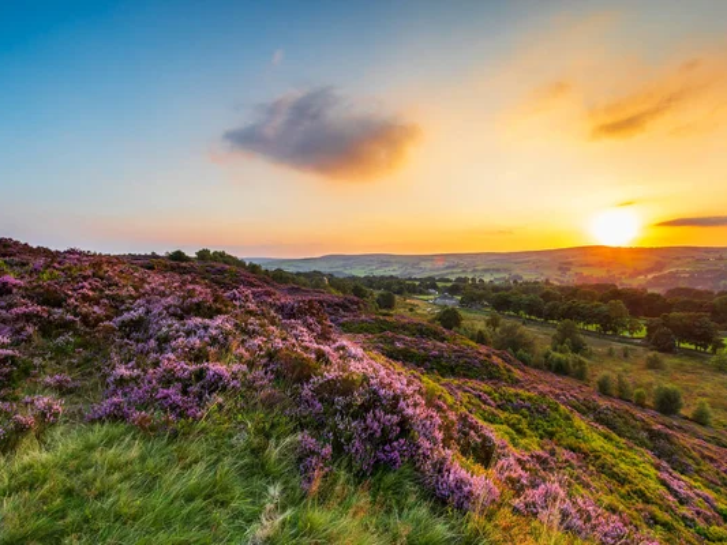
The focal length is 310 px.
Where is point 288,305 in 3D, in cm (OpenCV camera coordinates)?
(-296, 140, 1264)

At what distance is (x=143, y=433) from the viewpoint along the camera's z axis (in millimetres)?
4325

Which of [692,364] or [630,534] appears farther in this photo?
[692,364]

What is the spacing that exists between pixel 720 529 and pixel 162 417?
707 inches

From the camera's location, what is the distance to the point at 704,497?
12.2 metres

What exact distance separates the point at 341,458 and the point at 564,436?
491 inches

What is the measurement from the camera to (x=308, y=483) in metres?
3.95

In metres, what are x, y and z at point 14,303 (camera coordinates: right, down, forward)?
(-9.47, 0.87, 8.99)

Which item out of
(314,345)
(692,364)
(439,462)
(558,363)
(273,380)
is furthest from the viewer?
(692,364)

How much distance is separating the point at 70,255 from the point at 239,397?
18.3m

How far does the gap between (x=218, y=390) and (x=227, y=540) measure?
9.24 ft

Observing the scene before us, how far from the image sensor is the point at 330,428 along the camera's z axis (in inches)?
198

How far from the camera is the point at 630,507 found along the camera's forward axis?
942 cm

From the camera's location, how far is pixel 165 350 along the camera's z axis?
6967 millimetres

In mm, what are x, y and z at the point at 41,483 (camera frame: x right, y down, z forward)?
(-3226, 2138, 3301)

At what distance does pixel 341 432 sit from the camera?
4.92m

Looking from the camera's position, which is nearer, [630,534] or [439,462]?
[439,462]

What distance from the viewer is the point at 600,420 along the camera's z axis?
1759cm

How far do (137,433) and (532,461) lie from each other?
1007cm

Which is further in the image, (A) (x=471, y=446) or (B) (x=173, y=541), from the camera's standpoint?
(A) (x=471, y=446)

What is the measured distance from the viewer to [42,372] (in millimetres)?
6205

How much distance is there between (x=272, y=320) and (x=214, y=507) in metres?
7.27

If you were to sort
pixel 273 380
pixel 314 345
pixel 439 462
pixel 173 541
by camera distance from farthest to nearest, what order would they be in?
pixel 314 345 → pixel 273 380 → pixel 439 462 → pixel 173 541
